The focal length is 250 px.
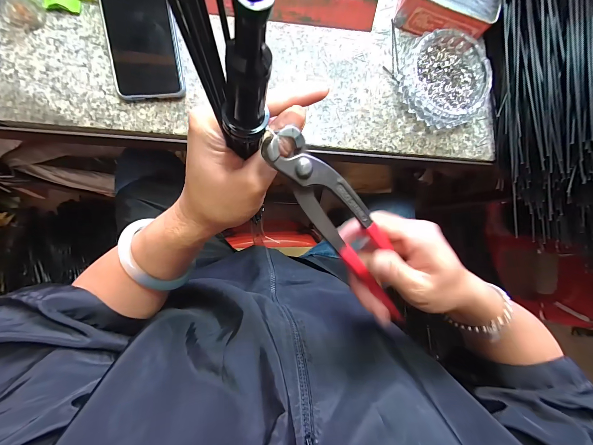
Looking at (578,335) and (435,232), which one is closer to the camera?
(435,232)

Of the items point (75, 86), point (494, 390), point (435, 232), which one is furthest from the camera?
point (75, 86)

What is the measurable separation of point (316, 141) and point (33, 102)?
329 millimetres

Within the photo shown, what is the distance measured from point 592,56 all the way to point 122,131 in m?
0.557

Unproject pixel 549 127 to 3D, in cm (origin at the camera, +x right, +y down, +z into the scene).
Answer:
(31.7, -11.9, 31.8)

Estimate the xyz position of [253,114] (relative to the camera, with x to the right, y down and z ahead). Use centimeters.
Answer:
(-2.1, -5.3, 12.6)

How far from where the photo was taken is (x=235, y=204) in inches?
6.40

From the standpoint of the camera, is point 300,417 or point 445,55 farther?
point 445,55

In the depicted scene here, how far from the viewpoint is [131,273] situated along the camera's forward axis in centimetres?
20.7

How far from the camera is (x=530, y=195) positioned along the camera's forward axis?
1.210 ft

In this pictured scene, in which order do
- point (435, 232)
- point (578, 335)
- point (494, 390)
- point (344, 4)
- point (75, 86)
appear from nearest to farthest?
point (435, 232) < point (494, 390) < point (75, 86) < point (344, 4) < point (578, 335)

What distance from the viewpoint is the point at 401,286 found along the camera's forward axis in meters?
0.188

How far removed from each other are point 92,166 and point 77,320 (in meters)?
0.740

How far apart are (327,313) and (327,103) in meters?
0.273

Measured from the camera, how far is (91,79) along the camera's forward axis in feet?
0.969

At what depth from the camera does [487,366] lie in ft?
0.878

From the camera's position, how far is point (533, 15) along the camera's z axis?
31.3 centimetres

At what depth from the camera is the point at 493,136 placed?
0.369 m

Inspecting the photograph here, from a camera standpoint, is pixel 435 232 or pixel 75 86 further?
pixel 75 86

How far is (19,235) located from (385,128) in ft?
4.282

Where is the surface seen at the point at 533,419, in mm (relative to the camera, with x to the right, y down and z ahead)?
(203, 169, 217)

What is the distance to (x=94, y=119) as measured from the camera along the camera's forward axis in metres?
0.294

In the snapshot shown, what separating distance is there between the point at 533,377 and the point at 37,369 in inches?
16.61
